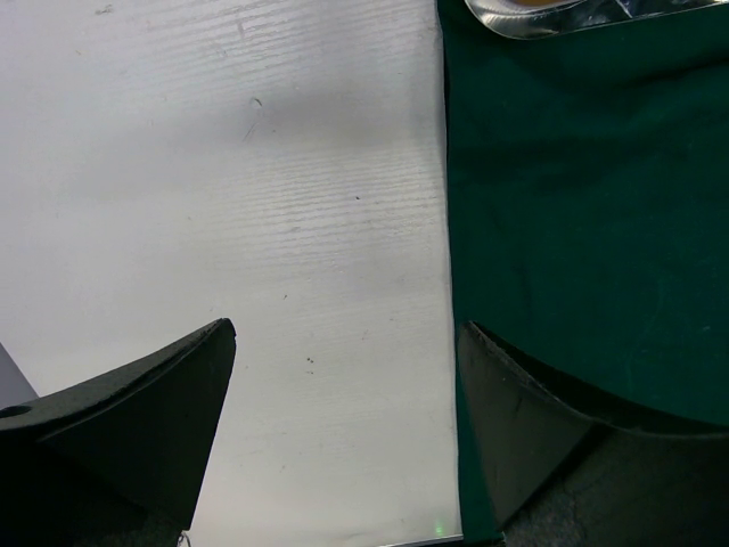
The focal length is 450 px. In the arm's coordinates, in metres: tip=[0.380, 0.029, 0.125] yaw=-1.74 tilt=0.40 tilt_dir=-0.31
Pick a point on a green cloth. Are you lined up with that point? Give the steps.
Green cloth: at (588, 137)
Spot straight below the gripper: (344, 215)
Error right in the image ≈ 0.121 m
Error up in the image ≈ 0.044 m
Image right, in the arm's axes = (cos(yaw), sin(yaw)) = (cos(-1.74), sin(-1.74)) = (-0.168, -0.986)
Image up, in the arm's axes = (-sin(yaw), cos(yaw)) = (0.986, -0.168)
Move = error right × image right + error up × image up = 0.121 × (-0.168, -0.986) + 0.044 × (0.986, -0.168) = (0.023, -0.127) m
New position = tip + move = (0.380, 0.029) + (0.023, -0.127) = (0.403, -0.098) m
Length of the move = √(0.023² + (-0.127)²) = 0.129 m
Lined up (within 0.02 m)? 0.129 ≥ 0.02, so no
